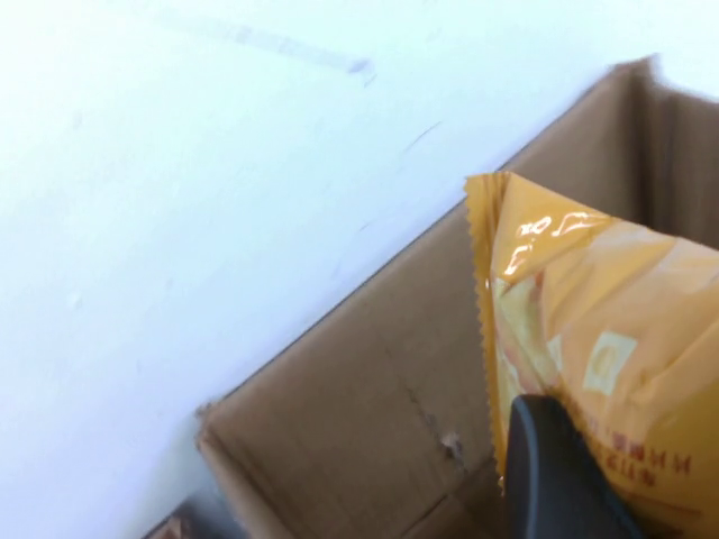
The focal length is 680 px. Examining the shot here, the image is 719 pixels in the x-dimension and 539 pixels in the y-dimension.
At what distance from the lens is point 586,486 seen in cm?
8.2

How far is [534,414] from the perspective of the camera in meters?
0.102

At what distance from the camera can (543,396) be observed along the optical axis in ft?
0.370

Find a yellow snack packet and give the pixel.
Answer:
(594,358)

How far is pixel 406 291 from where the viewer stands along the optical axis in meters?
0.305

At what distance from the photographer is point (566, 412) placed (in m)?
0.104

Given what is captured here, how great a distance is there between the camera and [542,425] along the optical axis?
9.9cm

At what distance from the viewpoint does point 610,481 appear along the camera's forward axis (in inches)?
3.46

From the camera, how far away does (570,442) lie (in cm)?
9.3
